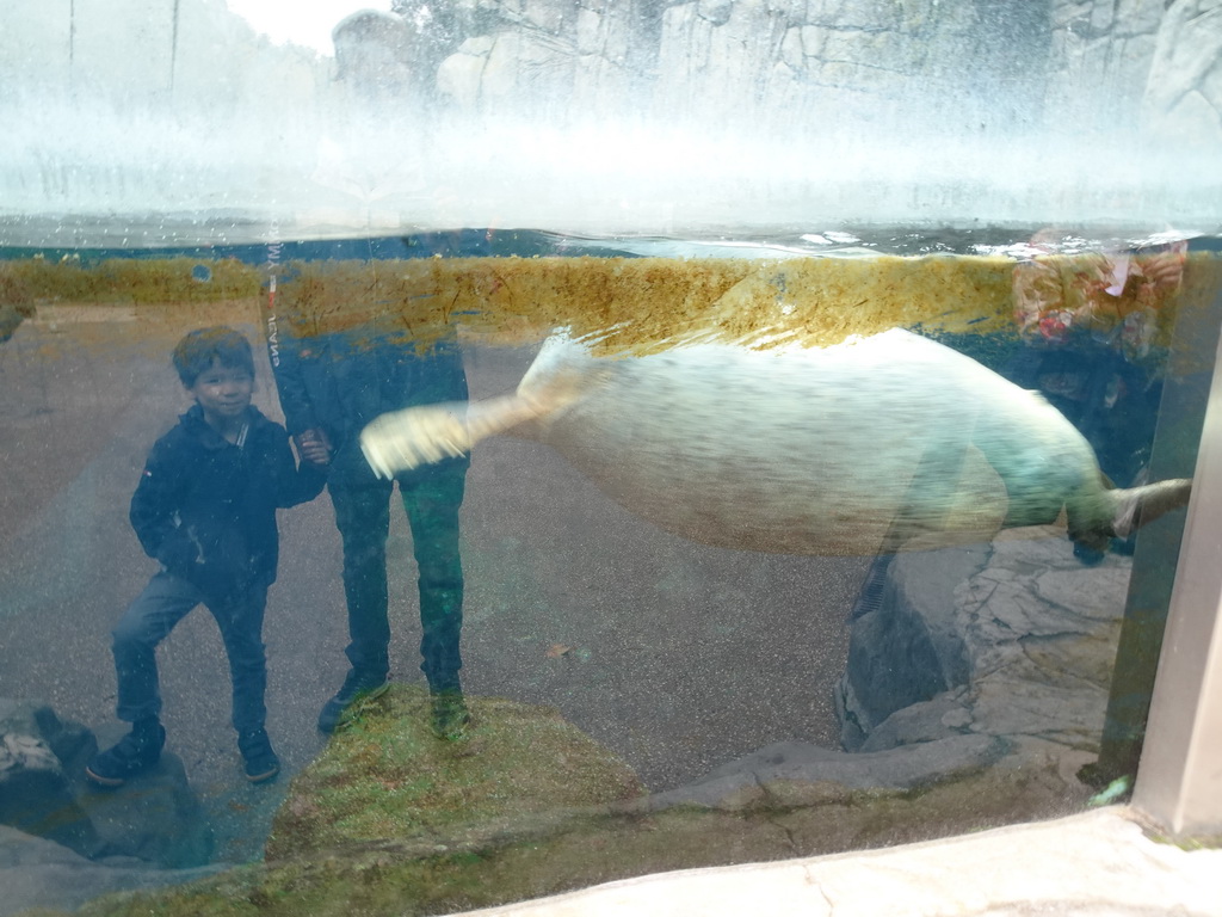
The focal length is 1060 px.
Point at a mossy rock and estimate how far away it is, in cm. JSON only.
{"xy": [443, 776], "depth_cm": 202.1}
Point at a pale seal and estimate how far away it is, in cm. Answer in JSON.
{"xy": [796, 447], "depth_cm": 199.9}
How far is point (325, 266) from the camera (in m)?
1.723
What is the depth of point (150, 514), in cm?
176.5
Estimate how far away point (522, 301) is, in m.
1.799
